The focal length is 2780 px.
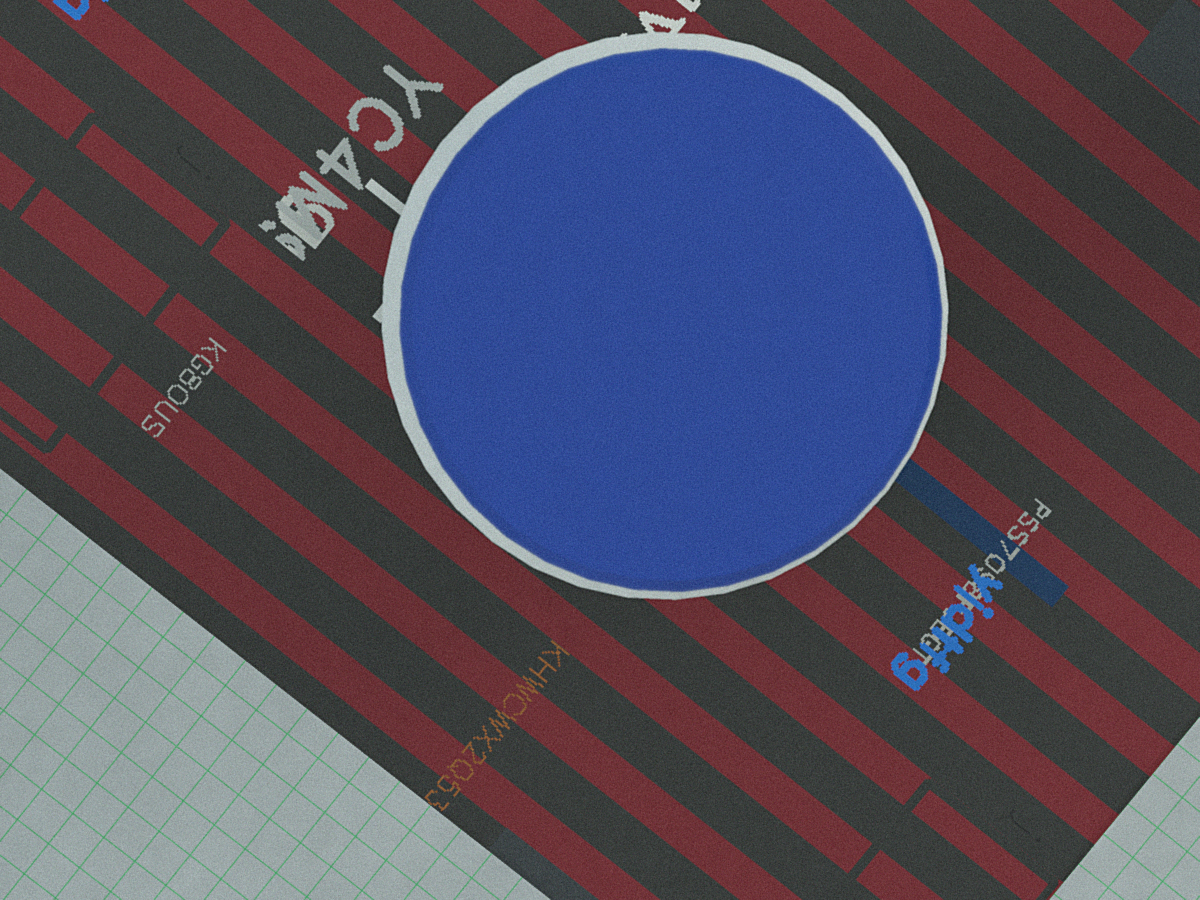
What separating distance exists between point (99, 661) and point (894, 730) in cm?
70.9

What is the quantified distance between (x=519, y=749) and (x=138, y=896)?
701mm

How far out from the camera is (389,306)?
0.430m

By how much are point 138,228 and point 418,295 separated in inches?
5.93

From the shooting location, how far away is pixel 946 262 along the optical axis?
21.70 inches

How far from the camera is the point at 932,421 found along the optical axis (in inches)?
21.79

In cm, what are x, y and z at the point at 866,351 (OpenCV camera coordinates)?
(4.0, -1.5, 41.4)

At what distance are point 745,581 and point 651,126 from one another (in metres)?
0.074

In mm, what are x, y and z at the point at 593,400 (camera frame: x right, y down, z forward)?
(-1, -7, 414)

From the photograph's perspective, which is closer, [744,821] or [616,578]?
[616,578]

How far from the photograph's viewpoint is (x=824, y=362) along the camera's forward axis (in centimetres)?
41.4

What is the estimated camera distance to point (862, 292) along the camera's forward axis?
0.413 meters

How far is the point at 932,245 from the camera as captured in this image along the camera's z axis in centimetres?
43.2

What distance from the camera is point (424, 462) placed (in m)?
0.433

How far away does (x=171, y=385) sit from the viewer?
54.9 cm

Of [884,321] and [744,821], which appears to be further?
[744,821]

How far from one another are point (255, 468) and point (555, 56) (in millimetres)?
151

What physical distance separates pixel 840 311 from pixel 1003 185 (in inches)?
5.79

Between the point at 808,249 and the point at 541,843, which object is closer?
the point at 808,249

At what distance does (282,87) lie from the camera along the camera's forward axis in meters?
0.545

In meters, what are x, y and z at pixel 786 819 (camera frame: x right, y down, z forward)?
(0.038, 0.074, 0.559)
